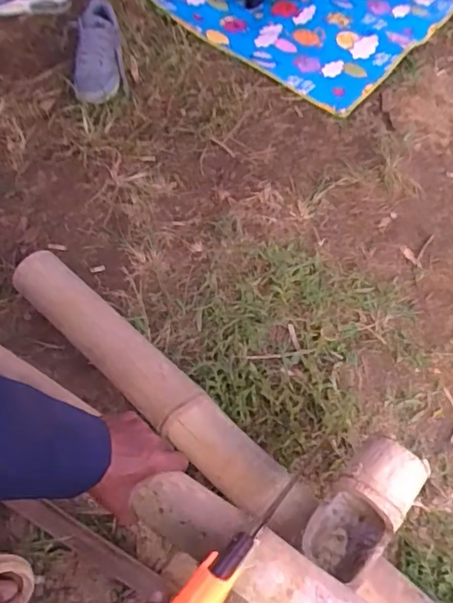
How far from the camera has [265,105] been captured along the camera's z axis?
1.388 meters

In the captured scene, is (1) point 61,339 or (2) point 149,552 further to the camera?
(1) point 61,339

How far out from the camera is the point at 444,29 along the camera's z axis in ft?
5.187

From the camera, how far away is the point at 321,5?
1.633 m

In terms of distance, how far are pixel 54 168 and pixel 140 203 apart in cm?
21.0

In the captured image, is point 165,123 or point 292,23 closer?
point 165,123

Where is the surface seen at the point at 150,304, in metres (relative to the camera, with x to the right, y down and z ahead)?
(-0.138, 0.006, 1.002)

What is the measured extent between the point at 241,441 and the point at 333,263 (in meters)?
0.463

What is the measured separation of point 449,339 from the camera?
1.050 metres

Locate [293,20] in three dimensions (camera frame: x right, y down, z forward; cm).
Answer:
(19.5, -81.8, 166.4)

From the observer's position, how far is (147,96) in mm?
1350

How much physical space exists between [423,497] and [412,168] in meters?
0.724

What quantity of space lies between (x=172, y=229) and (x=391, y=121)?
0.631 m

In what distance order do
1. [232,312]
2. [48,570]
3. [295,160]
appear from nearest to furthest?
1. [48,570]
2. [232,312]
3. [295,160]

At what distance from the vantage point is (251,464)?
2.493 ft

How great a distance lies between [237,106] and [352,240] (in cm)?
47.9

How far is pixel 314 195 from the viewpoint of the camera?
1.186 m

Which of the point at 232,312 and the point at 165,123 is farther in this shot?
the point at 165,123

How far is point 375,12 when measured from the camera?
159.9cm

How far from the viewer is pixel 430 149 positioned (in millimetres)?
1317

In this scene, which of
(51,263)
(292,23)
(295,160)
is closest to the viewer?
(51,263)

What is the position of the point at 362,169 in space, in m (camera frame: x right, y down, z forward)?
(0.300, -0.291, 1.255)

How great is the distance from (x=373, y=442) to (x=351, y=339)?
0.328m
